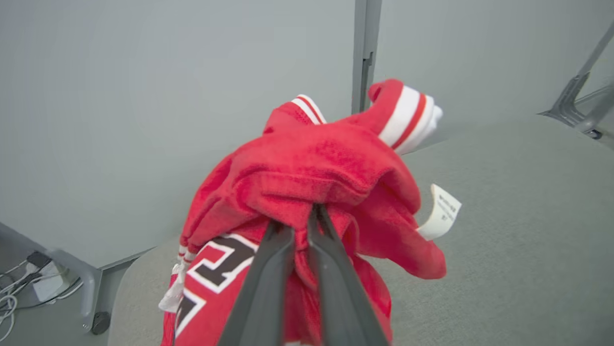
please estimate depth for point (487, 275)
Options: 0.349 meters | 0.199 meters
0.349 meters
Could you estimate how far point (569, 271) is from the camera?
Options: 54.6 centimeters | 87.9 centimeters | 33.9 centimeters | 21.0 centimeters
33.9 centimeters
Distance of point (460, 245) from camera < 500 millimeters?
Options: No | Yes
Yes
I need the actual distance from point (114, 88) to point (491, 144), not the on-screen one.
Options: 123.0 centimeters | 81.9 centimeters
81.9 centimeters
